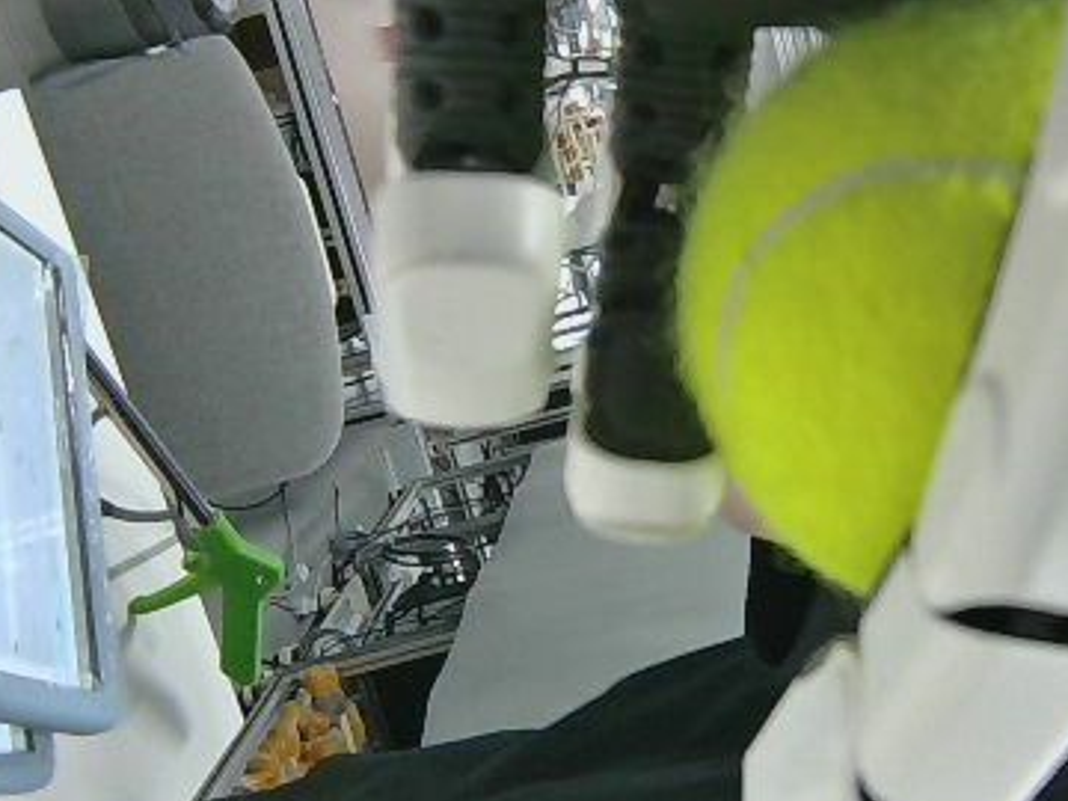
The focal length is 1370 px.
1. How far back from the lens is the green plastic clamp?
Roughly 1126 millimeters.
